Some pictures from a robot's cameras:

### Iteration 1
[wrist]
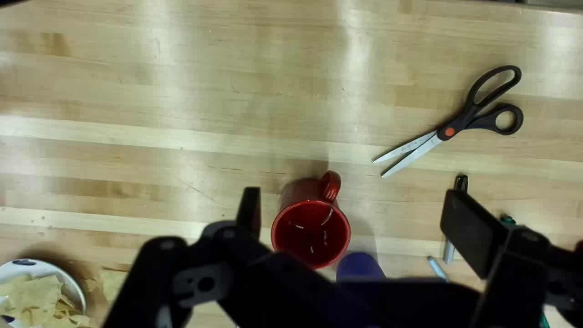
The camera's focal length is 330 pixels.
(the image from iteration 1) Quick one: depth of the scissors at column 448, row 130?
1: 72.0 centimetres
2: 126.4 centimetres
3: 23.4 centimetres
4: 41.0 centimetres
4

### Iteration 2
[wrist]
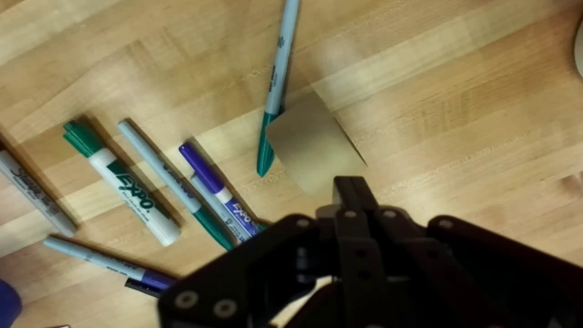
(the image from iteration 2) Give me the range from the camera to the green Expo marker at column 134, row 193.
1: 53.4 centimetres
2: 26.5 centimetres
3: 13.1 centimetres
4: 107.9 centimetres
2

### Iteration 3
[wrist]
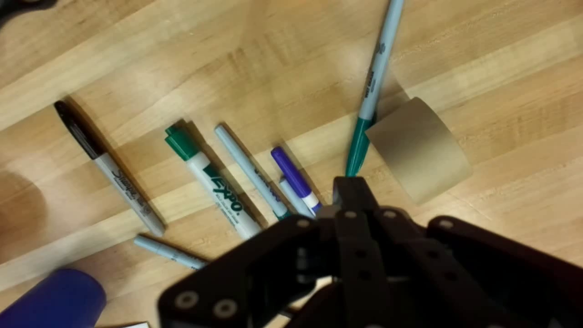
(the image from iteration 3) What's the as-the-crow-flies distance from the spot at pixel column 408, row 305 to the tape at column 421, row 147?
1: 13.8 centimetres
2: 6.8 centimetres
1
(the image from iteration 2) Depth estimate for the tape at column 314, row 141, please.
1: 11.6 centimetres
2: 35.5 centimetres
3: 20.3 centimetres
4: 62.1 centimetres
3
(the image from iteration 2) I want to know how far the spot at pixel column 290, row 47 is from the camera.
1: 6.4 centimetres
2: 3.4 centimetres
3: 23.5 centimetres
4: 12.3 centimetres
3
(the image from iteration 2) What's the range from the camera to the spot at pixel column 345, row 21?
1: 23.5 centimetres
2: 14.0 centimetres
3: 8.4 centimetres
1
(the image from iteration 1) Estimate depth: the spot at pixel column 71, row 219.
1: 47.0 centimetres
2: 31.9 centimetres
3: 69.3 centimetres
1
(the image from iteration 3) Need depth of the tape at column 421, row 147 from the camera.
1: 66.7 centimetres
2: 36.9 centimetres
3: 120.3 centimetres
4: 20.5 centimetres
4
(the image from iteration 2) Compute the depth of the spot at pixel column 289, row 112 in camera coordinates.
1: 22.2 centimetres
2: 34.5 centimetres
1
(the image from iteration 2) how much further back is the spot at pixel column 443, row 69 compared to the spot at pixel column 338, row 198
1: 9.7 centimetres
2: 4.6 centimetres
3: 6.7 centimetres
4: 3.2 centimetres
1
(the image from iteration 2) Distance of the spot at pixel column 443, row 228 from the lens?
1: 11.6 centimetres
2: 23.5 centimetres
1
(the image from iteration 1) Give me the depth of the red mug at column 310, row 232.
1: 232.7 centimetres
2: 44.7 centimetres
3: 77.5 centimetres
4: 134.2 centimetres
2
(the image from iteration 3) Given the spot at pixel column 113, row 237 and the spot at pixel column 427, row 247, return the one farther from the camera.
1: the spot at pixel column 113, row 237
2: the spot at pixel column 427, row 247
1
